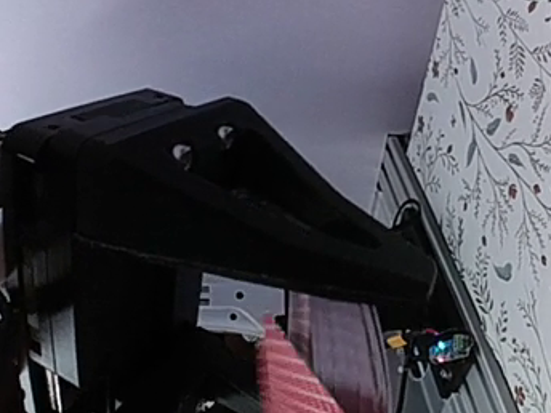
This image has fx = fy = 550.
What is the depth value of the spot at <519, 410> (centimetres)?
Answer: Its depth is about 33.4cm.
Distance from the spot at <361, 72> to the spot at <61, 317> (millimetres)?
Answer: Somewhere around 527mm.
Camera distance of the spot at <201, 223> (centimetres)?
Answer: The spot at <201, 223> sits about 11.1cm away.
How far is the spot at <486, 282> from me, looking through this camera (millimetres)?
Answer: Close to 395mm.
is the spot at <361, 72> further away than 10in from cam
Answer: yep
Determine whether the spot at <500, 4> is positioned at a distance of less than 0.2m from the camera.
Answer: nope
